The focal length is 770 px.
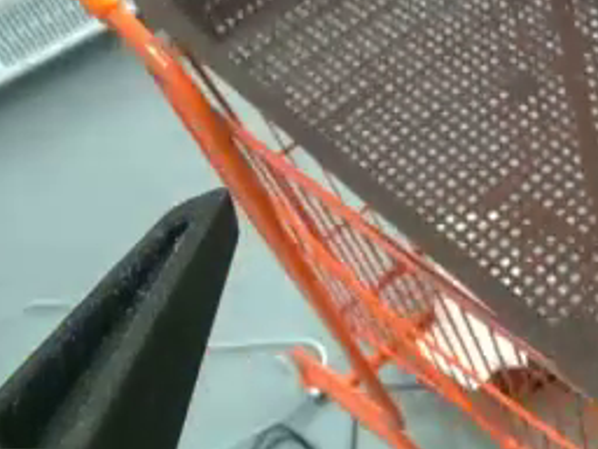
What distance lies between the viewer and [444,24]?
2.131 feet

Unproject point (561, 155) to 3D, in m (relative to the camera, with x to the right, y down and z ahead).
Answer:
(0.195, -0.052, 0.551)

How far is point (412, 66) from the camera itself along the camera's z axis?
637mm

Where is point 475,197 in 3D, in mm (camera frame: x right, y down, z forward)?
(129, -20, 556)

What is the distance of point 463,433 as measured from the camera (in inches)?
42.76

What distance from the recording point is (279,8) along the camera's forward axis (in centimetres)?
71.5

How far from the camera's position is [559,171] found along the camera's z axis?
54.5cm

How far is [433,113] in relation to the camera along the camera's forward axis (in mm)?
607

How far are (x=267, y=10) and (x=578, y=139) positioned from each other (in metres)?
0.311

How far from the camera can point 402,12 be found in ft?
2.197

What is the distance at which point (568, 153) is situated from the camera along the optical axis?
1.807ft
